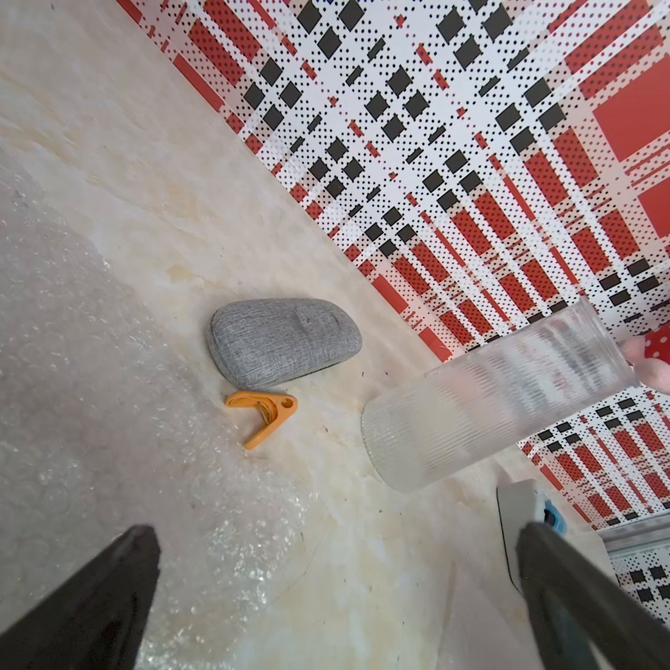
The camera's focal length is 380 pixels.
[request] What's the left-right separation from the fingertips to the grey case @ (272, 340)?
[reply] left by 4.3 centimeters
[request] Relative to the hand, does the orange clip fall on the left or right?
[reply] left
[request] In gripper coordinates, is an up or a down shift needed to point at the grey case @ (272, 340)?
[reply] down
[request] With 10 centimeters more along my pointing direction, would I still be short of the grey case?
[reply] yep
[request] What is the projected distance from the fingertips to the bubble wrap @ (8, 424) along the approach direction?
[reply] 6.4 centimeters
